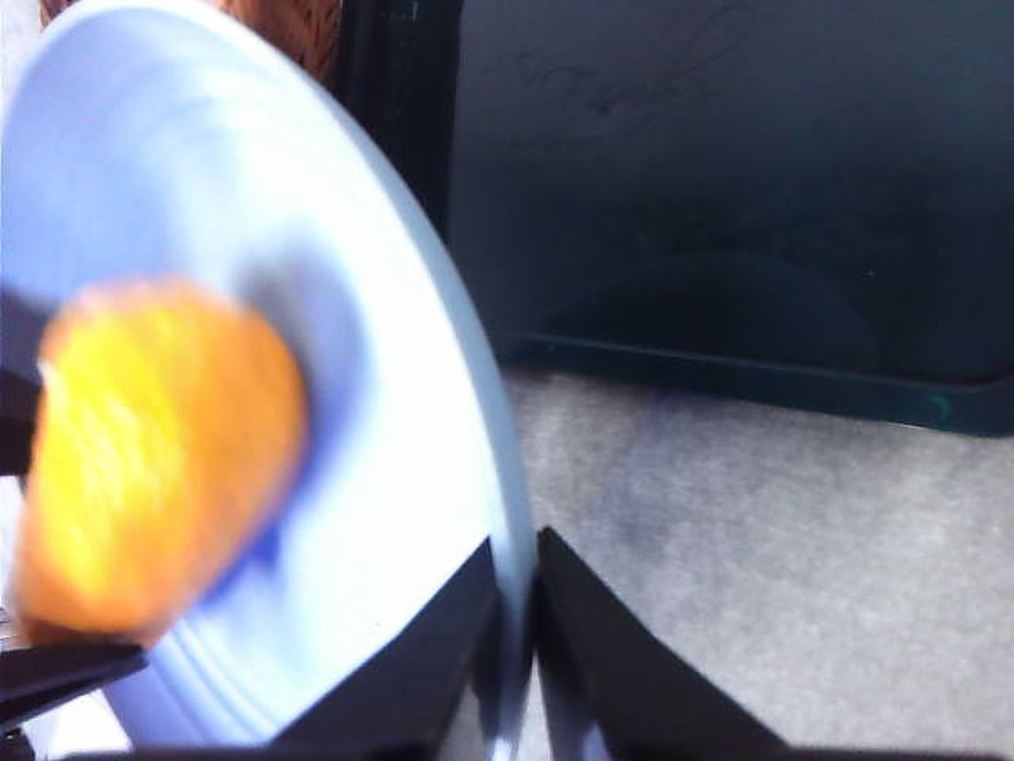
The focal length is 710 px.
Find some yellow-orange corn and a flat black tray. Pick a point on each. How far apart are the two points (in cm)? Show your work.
Yellow-orange corn: pixel (149, 443), depth ≈ 14.4 cm
Flat black tray: pixel (712, 205), depth ≈ 20.7 cm
Gap in the image plane ≈ 14.4 cm
Depth gap = 20.7 − 14.4 = 6.3 cm
Total distance = √(gap in the image plane² + depth gap²) = √(14.4² + 6.3²) = 15.7 cm
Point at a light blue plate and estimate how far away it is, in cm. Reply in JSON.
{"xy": [381, 317], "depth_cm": 13.5}
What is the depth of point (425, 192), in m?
0.283
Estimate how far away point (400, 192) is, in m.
0.100
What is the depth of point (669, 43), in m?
0.218
